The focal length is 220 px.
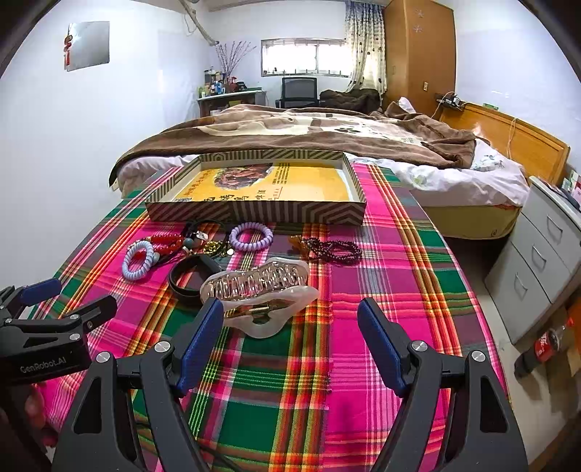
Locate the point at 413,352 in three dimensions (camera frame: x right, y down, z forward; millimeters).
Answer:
(48, 42, 69)

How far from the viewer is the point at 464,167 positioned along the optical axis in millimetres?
696

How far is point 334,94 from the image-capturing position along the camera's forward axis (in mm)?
2045

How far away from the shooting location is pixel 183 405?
0.391 feet

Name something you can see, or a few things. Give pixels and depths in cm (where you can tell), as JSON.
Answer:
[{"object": "dark bead strand", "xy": [331, 249]}, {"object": "purple coil bracelet", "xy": [251, 237]}, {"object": "cola bottle", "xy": [543, 347]}, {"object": "brown blanket", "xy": [309, 134], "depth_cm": 87.8}]

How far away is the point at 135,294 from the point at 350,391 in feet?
0.75

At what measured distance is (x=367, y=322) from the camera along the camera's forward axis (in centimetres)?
10.0

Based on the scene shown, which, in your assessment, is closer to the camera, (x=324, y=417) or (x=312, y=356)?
(x=324, y=417)

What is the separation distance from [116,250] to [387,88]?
9.331 ft

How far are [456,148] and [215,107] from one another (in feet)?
8.46

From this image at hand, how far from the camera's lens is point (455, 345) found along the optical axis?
0.476ft

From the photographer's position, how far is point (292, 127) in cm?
101.6

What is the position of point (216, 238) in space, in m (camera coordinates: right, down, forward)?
(-0.093, -0.006, 0.274)

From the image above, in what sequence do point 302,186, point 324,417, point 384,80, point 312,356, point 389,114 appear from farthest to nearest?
point 384,80, point 389,114, point 302,186, point 312,356, point 324,417

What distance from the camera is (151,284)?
0.696 ft

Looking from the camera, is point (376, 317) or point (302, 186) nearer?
point (376, 317)

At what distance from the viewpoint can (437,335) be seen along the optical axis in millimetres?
158

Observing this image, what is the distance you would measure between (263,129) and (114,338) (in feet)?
3.47
